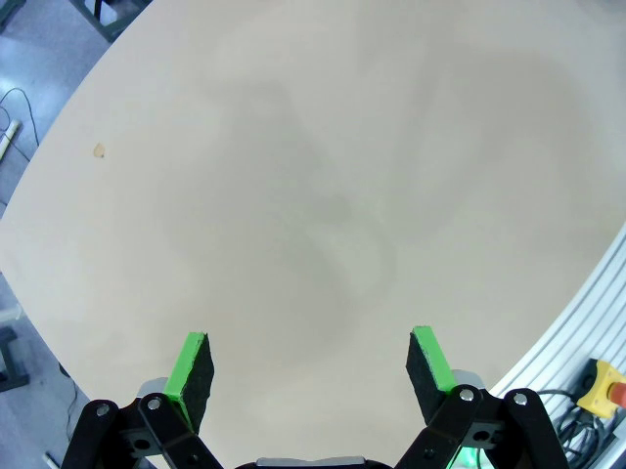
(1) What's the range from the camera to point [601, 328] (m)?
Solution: I'd estimate 0.429 meters.
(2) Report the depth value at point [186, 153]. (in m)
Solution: 0.340 meters or so.
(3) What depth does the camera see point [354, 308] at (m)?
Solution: It's 0.330 meters away.
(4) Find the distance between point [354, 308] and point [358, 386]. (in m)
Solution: Close to 0.082 meters.
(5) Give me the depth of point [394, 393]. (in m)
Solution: Somewhere near 0.329 meters.
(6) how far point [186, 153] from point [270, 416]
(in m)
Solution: It comes to 0.287 meters.
